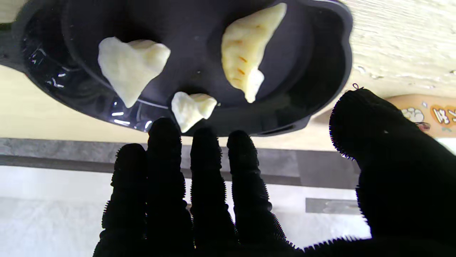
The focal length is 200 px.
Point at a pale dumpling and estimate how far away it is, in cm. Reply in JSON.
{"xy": [249, 33], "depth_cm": 11.8}
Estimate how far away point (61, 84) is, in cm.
14.4
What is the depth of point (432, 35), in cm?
13.3
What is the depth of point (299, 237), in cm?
45.5
